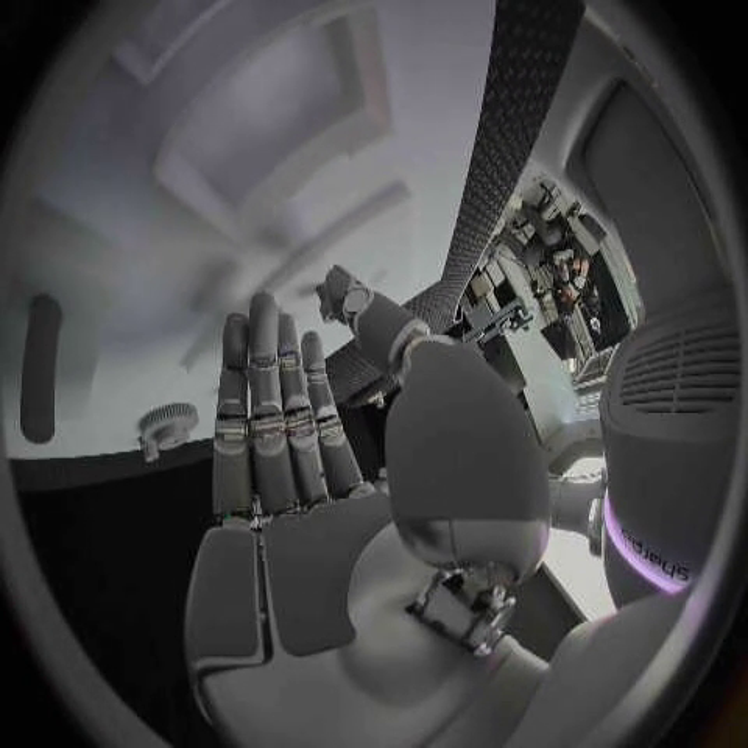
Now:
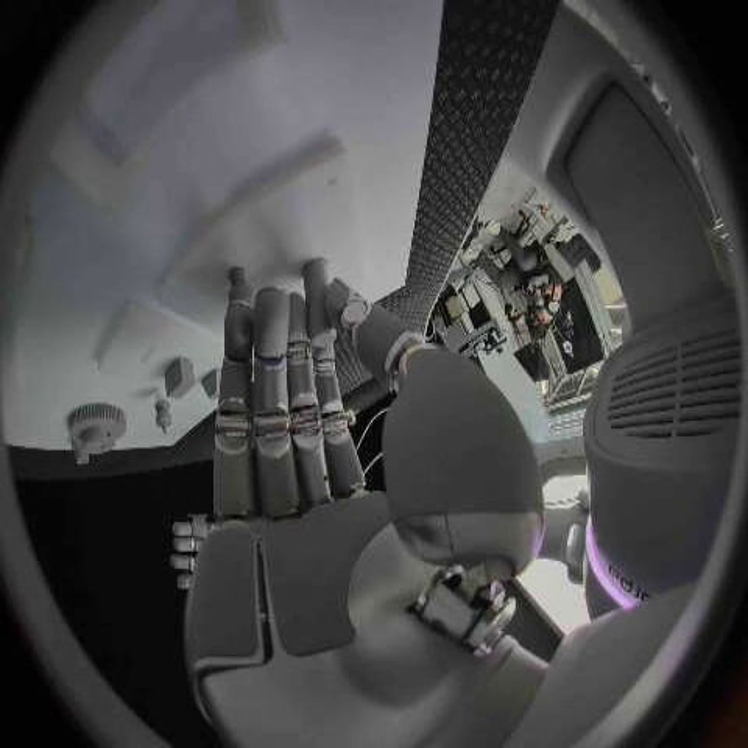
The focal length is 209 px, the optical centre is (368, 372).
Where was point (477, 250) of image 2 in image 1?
[500, 225]
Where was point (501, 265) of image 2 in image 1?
[524, 240]
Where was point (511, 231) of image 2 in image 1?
[534, 205]
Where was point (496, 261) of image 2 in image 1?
[519, 235]
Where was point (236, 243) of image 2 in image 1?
[320, 264]
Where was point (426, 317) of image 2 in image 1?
[455, 301]
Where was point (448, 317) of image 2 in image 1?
[473, 296]
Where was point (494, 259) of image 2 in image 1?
[518, 234]
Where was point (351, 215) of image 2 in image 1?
[405, 234]
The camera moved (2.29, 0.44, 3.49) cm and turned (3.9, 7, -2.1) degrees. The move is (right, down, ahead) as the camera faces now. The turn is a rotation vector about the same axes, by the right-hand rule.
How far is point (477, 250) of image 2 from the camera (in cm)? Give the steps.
Match in image 1: (500, 225)
Lens distortion: too large to triangulate
Depth by eye ~ 205.5 cm
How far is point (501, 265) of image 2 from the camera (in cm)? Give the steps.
Match in image 1: (524, 240)
Lens distortion: too large to triangulate
Depth by eye ~ 215.5 cm
